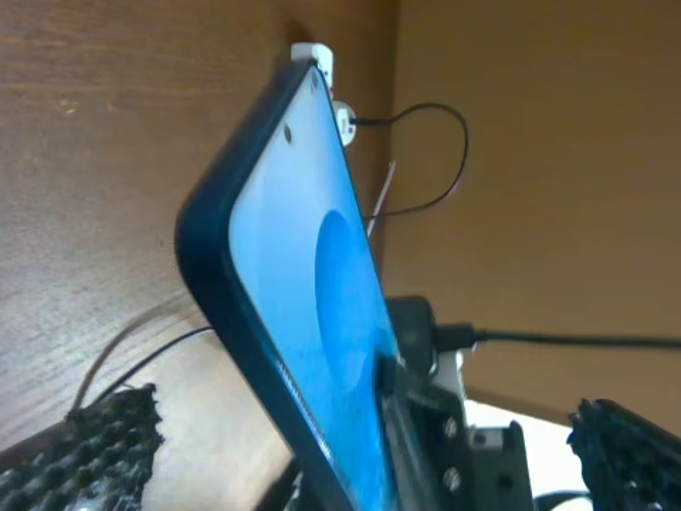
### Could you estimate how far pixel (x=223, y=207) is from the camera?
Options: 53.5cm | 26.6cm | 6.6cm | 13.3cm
6.6cm

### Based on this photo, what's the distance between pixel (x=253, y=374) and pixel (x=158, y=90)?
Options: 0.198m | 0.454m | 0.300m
0.300m

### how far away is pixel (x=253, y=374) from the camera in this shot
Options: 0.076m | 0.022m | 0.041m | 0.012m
0.076m

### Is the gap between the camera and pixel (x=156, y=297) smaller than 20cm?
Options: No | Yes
No

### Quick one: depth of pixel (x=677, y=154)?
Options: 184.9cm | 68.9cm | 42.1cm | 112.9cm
68.9cm

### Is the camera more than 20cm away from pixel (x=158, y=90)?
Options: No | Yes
Yes

